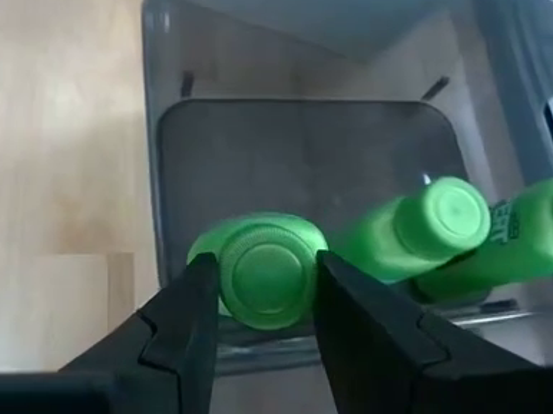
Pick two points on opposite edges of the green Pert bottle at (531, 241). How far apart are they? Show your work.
Physical size ≈ 3.0 cm
Opposite edges: (509, 201), (549, 274)
Size in the image = √((549 − 509)² + (274 − 201)²) = 83 px
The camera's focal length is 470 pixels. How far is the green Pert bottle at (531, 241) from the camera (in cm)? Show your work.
Distance from the camera = focal length × physical size / size in the image = 470 × 3.0 / 83 = 17.0 cm
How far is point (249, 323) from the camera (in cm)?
10.4
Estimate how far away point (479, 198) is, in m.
0.141
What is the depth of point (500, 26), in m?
0.219
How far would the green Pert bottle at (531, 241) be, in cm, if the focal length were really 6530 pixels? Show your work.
Distance from the camera = focal length × physical size / size in the image = 6530 × 3.0 / 83 = 236.0 cm
